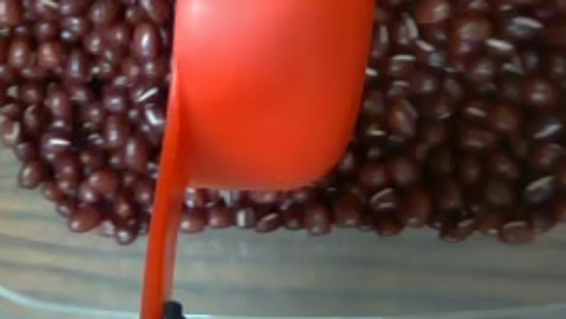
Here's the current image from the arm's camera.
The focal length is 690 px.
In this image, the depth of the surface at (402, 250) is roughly 19cm.
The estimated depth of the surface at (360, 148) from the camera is 15cm.
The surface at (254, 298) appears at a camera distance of 20cm.
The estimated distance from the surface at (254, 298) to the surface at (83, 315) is 5cm.
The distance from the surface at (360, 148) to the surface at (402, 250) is 5cm.
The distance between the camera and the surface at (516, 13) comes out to 14cm.
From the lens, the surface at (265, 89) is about 11cm away.
